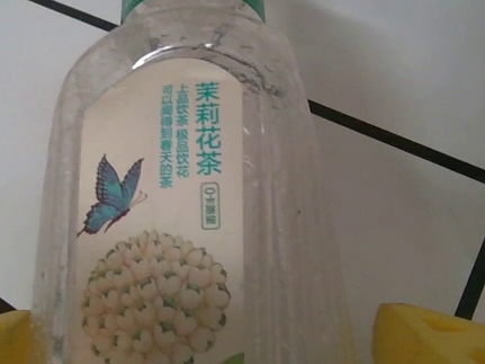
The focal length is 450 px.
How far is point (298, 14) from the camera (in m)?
0.151
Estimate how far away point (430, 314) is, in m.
0.083
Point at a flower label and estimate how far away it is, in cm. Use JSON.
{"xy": [156, 326], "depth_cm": 7.1}
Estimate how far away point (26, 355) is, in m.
0.084
